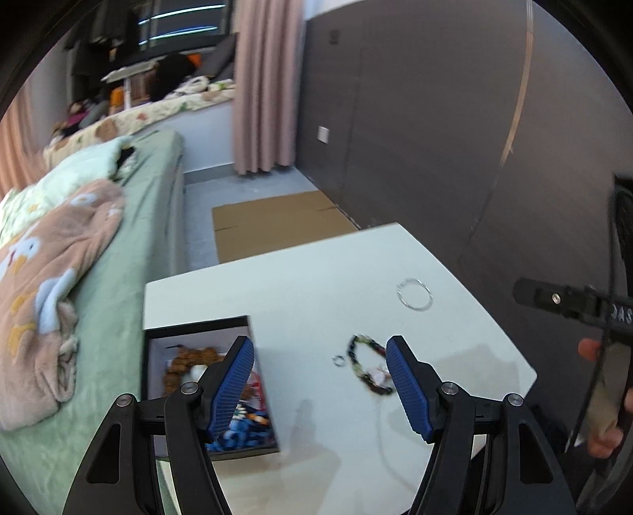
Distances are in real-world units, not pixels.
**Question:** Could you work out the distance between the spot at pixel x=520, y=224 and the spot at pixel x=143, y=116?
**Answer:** 1890 millimetres

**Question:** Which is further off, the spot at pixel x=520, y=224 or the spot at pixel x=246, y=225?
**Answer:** the spot at pixel x=246, y=225

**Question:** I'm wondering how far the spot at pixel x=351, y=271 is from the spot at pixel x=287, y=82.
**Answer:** 1466 millimetres

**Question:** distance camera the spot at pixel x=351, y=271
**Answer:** 339 millimetres

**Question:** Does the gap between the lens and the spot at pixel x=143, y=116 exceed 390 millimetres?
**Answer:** yep

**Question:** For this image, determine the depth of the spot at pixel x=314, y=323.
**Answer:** 274 millimetres

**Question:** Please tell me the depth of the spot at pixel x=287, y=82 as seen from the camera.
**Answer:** 1158 millimetres

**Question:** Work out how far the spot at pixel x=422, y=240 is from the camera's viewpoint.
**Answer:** 821 millimetres

